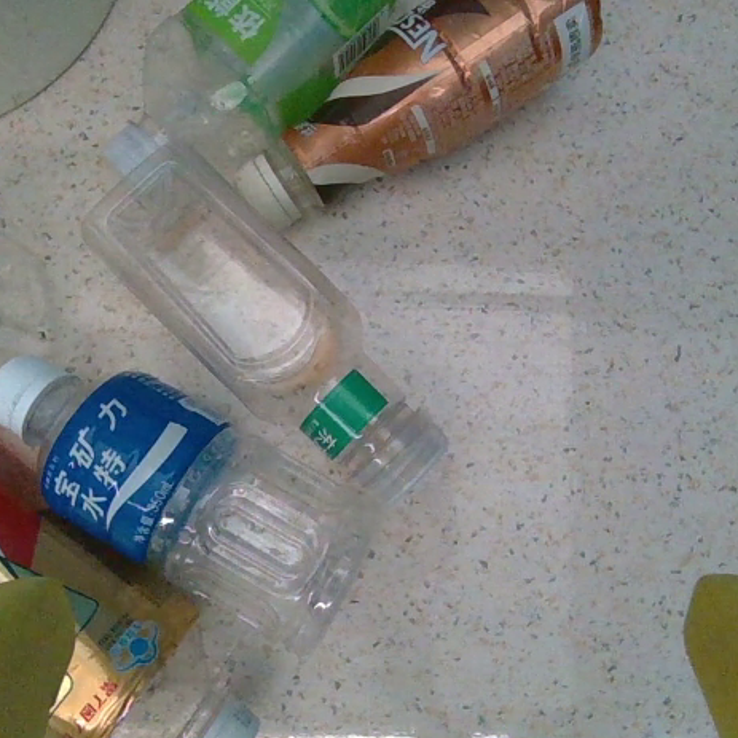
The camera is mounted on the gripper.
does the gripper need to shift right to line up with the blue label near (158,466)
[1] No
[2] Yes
1
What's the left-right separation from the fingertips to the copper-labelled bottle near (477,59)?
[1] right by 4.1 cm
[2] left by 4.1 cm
1
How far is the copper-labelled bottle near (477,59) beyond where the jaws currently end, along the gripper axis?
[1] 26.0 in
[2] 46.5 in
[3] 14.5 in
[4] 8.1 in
4
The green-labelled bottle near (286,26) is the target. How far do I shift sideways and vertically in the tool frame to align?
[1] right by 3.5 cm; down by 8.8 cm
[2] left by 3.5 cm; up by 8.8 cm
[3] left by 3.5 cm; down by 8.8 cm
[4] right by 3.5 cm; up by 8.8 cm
2
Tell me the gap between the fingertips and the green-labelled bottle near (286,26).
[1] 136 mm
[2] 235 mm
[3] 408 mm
2
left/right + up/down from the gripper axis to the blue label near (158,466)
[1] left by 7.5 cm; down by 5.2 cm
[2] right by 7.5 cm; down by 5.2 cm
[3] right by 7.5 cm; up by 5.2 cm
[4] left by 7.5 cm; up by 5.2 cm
1
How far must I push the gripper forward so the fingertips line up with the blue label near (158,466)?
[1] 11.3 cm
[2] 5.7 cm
1
